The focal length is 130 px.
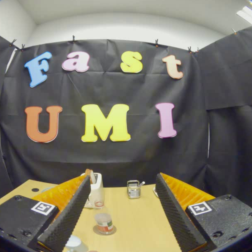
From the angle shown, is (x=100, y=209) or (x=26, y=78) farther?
(x=26, y=78)

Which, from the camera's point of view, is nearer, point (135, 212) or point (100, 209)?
point (100, 209)

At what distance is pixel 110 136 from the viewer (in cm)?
91.6

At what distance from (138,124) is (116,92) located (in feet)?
1.00

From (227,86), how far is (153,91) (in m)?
0.64

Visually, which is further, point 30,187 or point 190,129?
point 190,129

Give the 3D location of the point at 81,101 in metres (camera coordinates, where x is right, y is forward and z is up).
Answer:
(-0.317, 0.913, 0.202)

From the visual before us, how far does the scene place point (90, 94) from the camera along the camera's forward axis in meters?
0.93

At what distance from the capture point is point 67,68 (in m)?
0.92

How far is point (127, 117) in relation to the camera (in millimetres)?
948

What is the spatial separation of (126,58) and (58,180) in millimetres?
1229

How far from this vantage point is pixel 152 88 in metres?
1.00

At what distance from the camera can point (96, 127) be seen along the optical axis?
2.981 feet

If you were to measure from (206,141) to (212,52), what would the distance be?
0.96m

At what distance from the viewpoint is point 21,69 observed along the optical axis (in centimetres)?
84.0

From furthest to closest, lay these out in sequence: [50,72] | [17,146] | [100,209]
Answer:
[50,72]
[17,146]
[100,209]

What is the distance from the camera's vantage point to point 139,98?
0.98 m

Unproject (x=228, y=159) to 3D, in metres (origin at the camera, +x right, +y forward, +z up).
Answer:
(0.830, 0.828, -0.312)

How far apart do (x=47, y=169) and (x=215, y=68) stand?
65.73 inches

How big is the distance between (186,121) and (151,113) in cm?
32.2

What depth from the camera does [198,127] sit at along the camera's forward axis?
1.03 m

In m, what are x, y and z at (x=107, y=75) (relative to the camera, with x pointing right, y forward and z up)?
(-0.141, 0.962, 0.449)

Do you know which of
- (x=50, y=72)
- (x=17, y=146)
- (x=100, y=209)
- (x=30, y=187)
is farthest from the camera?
(x=50, y=72)
